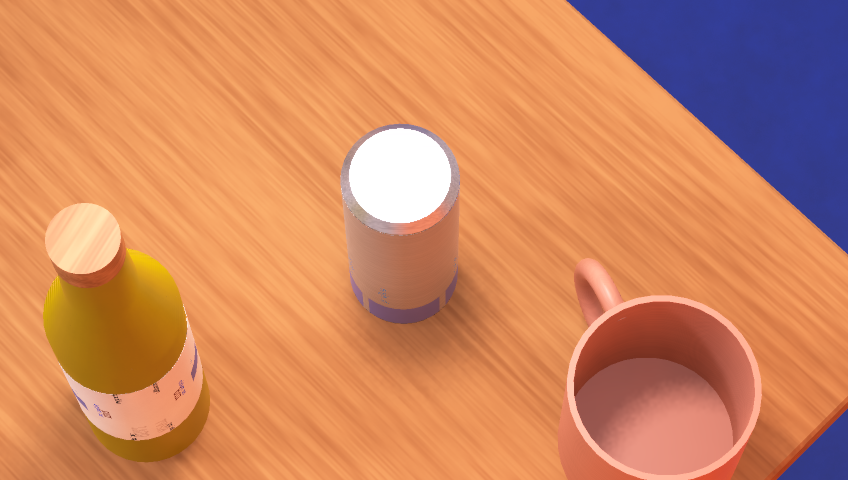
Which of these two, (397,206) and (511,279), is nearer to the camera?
(397,206)

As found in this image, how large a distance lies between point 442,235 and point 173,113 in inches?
8.00

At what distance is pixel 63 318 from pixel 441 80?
0.292 m

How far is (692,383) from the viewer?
117.2cm

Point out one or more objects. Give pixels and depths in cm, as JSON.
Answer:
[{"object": "bottle", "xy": [122, 338], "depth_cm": 101.5}]

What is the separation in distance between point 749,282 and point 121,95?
0.330m

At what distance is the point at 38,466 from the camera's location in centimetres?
116.4

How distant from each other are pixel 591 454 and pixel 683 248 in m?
0.159

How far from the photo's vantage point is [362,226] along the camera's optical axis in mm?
1072

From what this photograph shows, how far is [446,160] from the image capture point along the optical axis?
107.3cm

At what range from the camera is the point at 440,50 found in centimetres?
123.8

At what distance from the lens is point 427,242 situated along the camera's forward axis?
108.3 centimetres

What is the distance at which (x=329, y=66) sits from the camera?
123.5 centimetres

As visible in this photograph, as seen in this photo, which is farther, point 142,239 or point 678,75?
point 678,75

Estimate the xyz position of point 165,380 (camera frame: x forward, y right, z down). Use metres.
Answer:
(1.065, -0.114, 0.062)

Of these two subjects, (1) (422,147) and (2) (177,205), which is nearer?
(1) (422,147)

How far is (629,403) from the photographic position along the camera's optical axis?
116.9 cm

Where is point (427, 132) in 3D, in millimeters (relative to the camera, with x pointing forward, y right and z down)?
(1080, 2, -48)
